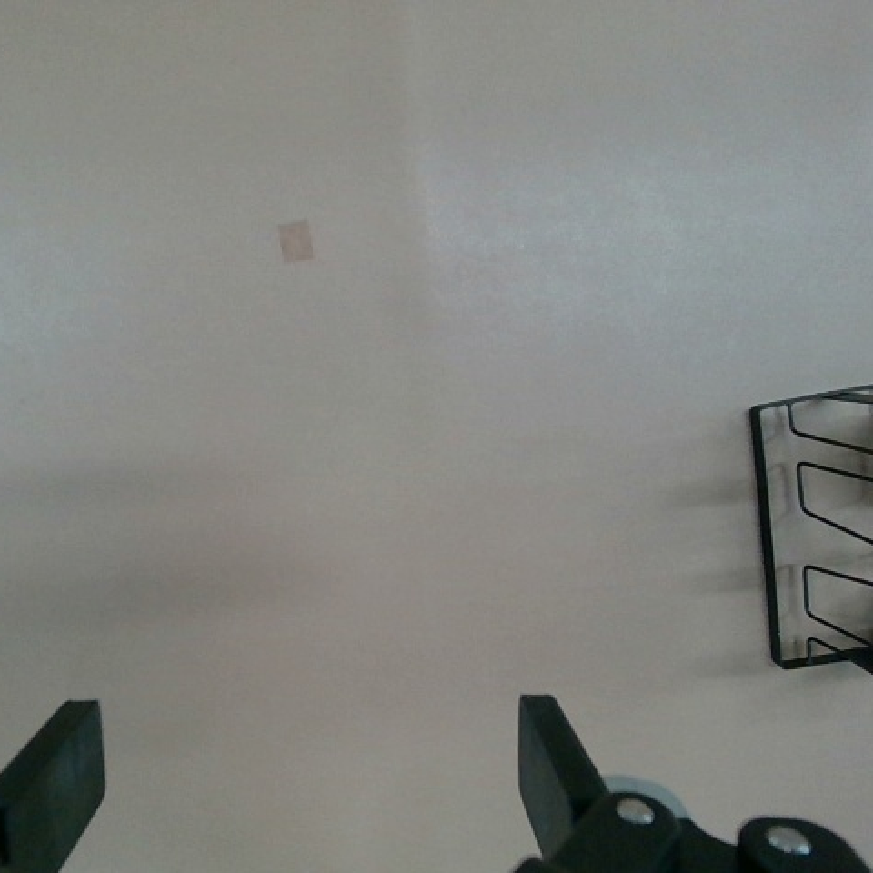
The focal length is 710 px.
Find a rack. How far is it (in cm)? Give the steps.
Position in the image: (844, 546)
Endpoints: (842, 390), (842, 661)
Apparent span = 661 - 390 = 271 px
Physical span ≈ 22.7 cm
Distance = focal length × physical span / apparent span = 710 × 22.7 / 271 = 59.5 cm
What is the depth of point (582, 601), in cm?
58.6
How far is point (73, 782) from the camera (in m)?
0.14
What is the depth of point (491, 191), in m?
0.54
